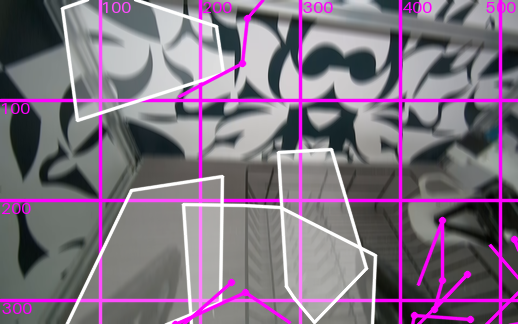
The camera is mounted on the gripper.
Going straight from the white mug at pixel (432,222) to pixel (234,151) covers 52.4 centimeters.
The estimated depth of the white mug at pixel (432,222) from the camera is 32.2 centimeters.
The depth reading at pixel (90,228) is 44.4 centimeters.
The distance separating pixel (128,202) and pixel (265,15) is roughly 53.3 centimeters.
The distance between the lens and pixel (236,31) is 41.6 centimeters.
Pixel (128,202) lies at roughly 45.4 centimeters from the camera.
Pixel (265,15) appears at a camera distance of 40.4 centimeters.
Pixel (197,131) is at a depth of 56.8 centimeters.
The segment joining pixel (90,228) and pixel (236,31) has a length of 56.9 centimeters.
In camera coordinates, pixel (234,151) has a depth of 63.1 centimeters.
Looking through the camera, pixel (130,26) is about 38.8 centimeters away.
